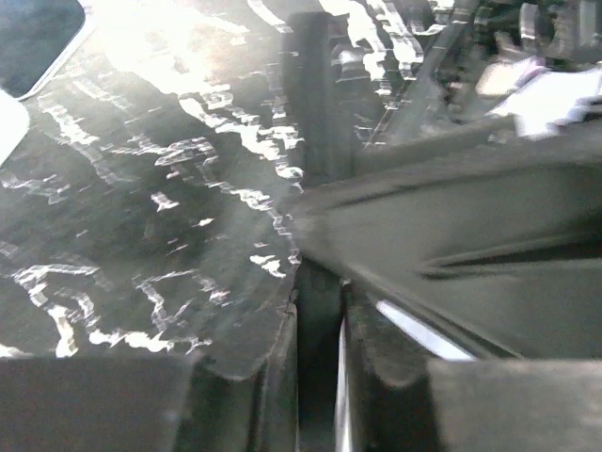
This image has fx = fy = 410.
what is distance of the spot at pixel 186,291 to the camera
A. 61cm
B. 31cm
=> B. 31cm
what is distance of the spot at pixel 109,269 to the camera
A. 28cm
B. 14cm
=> A. 28cm
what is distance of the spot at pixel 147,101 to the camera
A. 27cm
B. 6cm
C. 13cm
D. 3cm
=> A. 27cm
